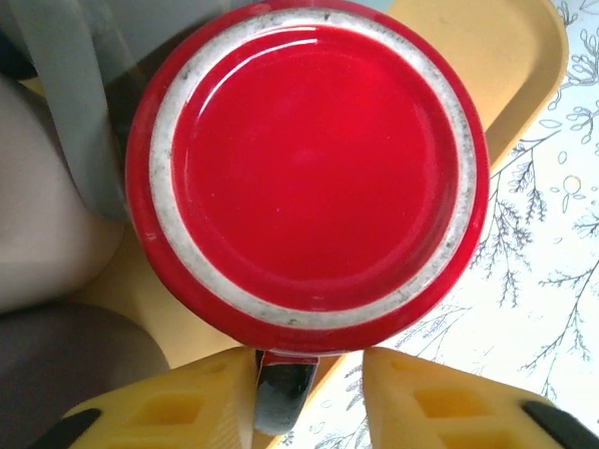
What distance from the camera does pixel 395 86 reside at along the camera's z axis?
0.086 m

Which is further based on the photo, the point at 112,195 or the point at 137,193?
the point at 112,195

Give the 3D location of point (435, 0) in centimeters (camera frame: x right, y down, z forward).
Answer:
(6.3, -10.5, 17.9)

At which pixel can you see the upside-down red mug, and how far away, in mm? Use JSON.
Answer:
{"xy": [307, 170], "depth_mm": 85}

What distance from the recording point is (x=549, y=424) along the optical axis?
0.189 ft

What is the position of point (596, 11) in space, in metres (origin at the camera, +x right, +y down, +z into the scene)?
(0.148, -0.106, 0.190)

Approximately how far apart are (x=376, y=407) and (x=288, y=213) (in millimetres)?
44

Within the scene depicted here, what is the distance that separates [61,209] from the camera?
0.111m

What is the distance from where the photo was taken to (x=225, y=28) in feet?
0.267

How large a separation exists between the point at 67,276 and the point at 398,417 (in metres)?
0.116

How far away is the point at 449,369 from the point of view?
0.076 m

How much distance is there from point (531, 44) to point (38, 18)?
196 mm

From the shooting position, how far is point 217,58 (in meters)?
0.081

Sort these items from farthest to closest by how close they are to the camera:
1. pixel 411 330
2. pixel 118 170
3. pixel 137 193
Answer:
1. pixel 411 330
2. pixel 118 170
3. pixel 137 193

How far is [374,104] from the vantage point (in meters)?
0.086

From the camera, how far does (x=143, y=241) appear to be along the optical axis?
7.9 centimetres

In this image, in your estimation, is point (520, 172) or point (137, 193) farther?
point (520, 172)
